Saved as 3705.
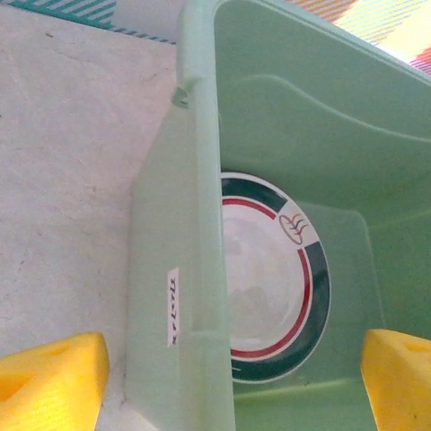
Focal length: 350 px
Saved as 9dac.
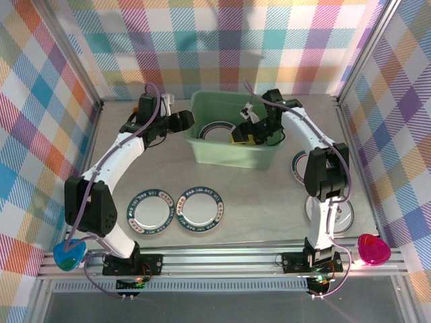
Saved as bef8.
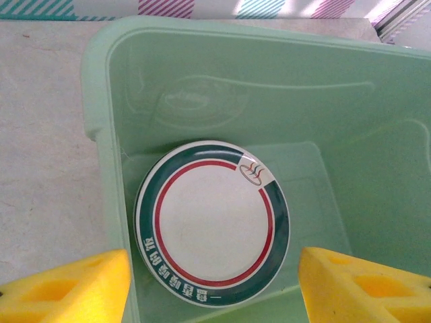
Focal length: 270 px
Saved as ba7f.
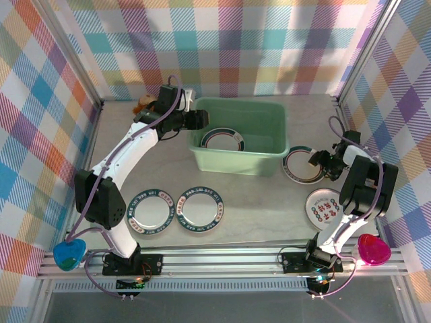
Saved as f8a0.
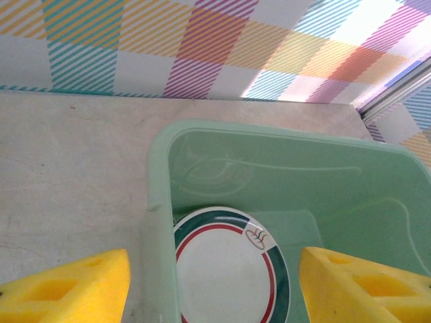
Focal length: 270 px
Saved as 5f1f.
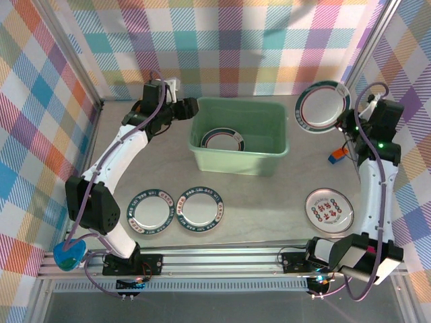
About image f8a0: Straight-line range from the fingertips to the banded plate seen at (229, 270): 26.0 cm.
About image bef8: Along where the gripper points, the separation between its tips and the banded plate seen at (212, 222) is 16.6 cm.
